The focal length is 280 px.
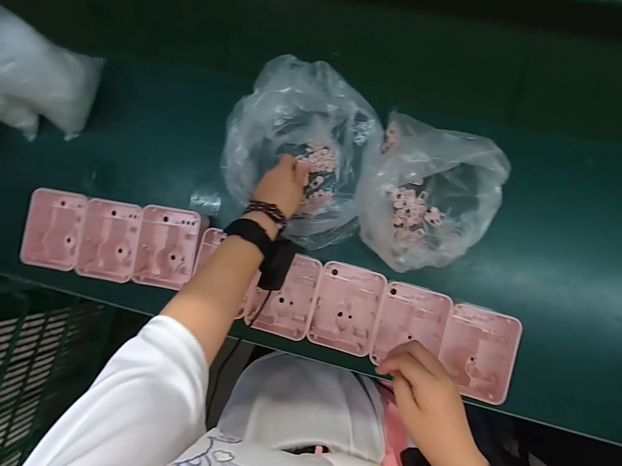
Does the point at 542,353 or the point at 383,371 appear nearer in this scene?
the point at 383,371

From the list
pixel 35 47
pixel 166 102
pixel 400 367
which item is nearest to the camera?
pixel 400 367

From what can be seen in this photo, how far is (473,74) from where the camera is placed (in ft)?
1.68

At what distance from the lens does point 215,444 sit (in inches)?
8.55

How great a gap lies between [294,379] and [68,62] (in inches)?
23.37

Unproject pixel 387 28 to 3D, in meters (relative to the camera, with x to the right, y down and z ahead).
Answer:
(0.152, -0.405, 0.562)

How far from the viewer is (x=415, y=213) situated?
452 millimetres

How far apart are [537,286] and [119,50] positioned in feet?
2.90

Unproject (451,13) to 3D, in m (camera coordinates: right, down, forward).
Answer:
(0.250, -0.393, 0.507)

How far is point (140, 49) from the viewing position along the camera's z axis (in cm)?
61.1

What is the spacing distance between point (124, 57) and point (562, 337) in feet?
3.35

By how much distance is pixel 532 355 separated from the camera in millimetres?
557

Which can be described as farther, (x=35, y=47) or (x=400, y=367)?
(x=35, y=47)

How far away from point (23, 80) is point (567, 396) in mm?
1005

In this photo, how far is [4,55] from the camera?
37.1 cm

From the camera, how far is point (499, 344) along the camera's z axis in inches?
16.78

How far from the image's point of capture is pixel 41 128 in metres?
0.52

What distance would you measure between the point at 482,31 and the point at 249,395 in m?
0.70

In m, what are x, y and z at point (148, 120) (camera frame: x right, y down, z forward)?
(-0.381, -0.263, 0.662)

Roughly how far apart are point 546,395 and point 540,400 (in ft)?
0.04

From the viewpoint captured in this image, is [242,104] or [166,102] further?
[166,102]

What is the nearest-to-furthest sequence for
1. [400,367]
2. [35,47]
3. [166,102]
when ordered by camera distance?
[400,367] < [35,47] < [166,102]

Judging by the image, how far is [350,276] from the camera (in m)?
0.47
